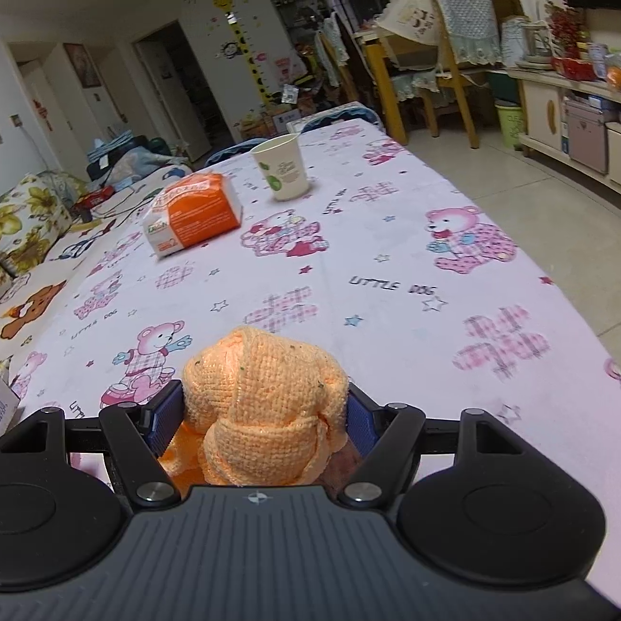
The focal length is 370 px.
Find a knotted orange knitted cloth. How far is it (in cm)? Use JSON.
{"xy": [266, 397], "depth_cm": 11.4}
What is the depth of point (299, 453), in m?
0.112
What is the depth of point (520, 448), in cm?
6.5
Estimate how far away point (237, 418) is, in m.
0.114
